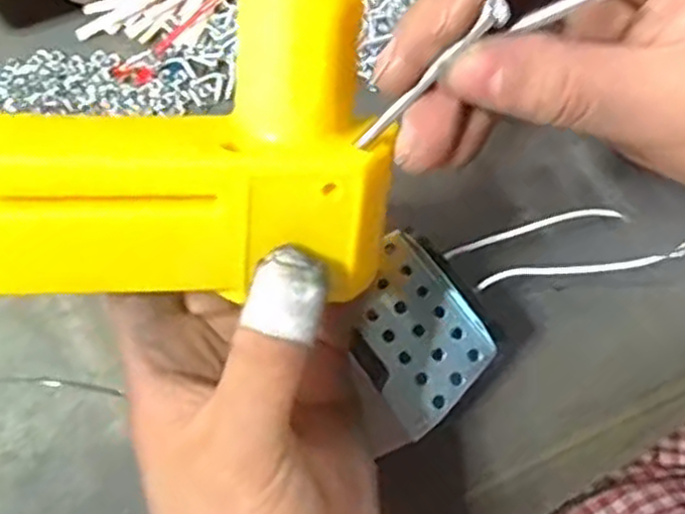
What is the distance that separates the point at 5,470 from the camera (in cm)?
30.3

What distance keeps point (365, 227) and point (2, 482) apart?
0.648 ft

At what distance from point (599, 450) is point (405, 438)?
9.2cm

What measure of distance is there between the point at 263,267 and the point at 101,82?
0.190 m

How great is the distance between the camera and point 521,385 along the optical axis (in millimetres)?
317

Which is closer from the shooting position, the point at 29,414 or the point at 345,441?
the point at 345,441

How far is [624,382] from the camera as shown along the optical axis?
0.324 meters

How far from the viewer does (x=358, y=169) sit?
0.190m

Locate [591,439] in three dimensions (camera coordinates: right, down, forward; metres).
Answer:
(0.103, 0.074, 0.322)

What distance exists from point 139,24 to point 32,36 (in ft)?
0.179

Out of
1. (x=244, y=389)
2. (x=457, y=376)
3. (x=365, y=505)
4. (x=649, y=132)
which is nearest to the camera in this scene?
(x=649, y=132)

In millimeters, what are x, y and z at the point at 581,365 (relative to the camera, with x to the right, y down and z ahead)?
(101, 44, 322)

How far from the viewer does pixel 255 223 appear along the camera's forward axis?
0.194 metres

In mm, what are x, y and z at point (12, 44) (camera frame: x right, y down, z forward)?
(-164, -105, 345)

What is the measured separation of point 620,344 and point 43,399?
9.57 inches

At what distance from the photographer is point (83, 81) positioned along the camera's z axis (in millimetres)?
335

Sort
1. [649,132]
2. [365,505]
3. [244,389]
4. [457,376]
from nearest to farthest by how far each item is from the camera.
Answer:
1. [649,132]
2. [244,389]
3. [365,505]
4. [457,376]

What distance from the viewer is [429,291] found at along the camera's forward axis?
29.0 centimetres

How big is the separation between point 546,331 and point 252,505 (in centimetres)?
17.5

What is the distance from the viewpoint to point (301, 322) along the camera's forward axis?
193mm

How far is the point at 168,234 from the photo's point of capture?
0.630 ft

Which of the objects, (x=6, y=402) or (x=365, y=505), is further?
(x=6, y=402)
